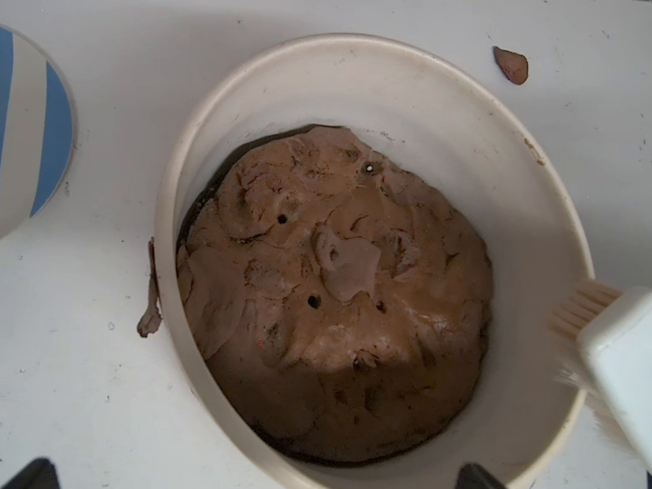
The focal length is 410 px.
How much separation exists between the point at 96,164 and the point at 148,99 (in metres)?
0.07

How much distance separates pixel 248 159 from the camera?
0.785 ft

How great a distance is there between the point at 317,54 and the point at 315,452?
18.8cm

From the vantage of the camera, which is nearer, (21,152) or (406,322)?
(406,322)

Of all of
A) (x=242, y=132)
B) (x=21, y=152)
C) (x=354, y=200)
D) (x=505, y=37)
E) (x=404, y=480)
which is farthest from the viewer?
(x=505, y=37)

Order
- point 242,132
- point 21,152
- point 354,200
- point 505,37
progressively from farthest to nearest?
point 505,37 → point 21,152 → point 354,200 → point 242,132

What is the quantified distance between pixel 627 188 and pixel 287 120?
426 millimetres

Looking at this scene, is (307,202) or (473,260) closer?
(307,202)

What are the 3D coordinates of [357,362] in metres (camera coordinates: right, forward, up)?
(0.015, 0.230, -0.060)

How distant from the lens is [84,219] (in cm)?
29.8

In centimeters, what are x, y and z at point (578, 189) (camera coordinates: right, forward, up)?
(25.7, 48.1, 5.4)

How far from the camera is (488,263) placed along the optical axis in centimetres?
27.2

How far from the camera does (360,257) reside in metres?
0.24

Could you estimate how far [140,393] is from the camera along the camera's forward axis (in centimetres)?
28.0

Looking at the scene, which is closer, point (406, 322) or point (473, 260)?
point (406, 322)

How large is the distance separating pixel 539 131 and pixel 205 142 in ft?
1.36

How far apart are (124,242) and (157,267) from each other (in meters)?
0.18

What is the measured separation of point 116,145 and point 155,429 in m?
0.21

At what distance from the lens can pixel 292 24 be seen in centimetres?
41.9

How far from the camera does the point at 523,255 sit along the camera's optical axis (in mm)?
250

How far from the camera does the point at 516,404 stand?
21.6cm

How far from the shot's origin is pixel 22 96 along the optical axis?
0.987ft

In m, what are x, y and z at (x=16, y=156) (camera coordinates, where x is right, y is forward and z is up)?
(-0.242, 0.287, 0.065)
